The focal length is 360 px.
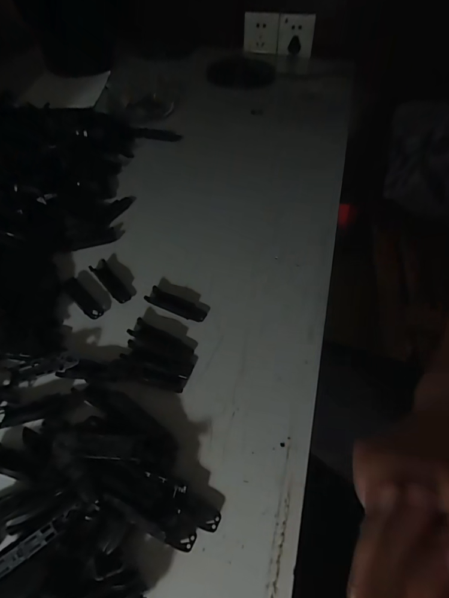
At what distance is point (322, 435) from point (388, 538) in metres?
0.285

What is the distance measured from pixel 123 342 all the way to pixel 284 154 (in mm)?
767

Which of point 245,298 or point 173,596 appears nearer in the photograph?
point 173,596

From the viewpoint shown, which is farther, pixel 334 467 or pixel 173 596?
pixel 334 467

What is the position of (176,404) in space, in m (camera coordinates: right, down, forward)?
(-0.039, 0.088, 0.297)

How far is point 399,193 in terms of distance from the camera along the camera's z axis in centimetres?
74.2

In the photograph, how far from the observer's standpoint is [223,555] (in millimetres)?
232

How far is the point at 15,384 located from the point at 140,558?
176 millimetres

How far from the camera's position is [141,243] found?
43.1 cm

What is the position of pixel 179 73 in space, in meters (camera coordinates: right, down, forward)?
(-0.106, -0.530, 0.845)

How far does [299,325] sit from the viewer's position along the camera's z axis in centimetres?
35.4

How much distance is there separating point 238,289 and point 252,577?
0.244 metres

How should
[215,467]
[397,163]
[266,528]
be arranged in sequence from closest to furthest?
[266,528]
[215,467]
[397,163]

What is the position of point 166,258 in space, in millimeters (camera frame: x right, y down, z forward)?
(-66, -46, 409)

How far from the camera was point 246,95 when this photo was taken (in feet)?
2.540

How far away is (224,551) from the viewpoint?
23.3 centimetres

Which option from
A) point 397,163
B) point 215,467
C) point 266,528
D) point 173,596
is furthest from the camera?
point 397,163

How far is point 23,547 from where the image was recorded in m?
0.221

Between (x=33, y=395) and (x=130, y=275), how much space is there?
0.500 feet

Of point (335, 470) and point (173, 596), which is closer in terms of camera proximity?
point (173, 596)

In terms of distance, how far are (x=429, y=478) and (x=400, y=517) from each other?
26 millimetres

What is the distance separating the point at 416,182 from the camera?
74.6cm

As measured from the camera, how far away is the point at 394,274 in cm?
92.0
